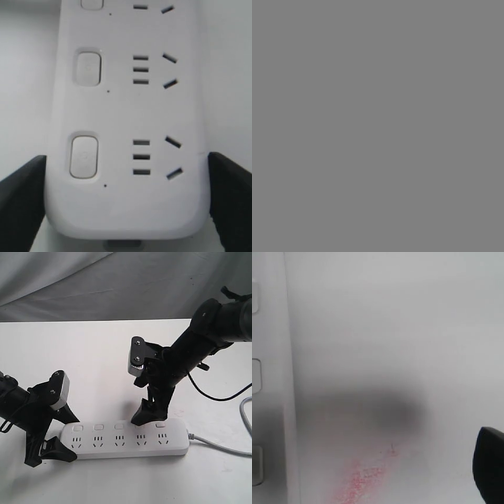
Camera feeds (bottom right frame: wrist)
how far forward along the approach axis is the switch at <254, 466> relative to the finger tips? 0.4 in
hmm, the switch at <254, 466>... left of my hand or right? left
